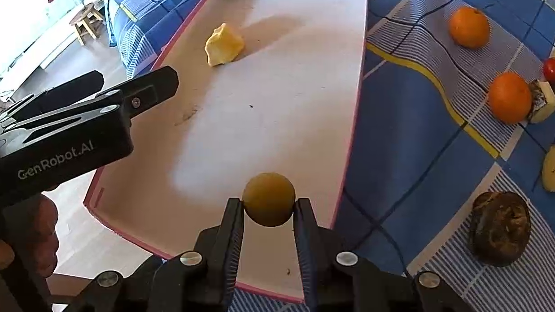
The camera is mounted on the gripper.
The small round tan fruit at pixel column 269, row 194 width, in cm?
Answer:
2.1
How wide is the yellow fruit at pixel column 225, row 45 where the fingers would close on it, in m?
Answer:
0.037
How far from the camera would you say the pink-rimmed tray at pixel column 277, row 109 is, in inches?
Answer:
8.2
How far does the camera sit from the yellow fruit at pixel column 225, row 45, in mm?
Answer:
235
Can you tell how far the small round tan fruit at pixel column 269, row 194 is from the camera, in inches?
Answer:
4.2
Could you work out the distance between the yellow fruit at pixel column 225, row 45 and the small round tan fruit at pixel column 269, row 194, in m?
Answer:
0.170
